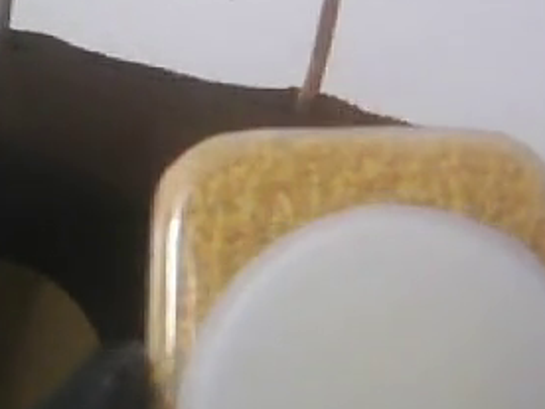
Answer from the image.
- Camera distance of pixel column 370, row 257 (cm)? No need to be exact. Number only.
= 10
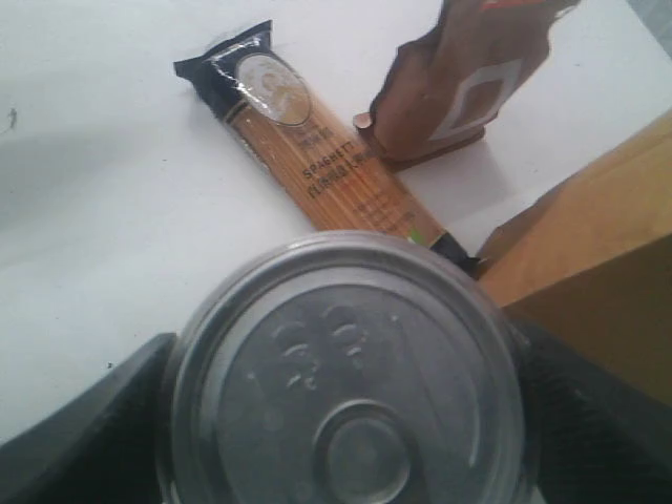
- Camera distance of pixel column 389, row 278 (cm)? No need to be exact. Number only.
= 11
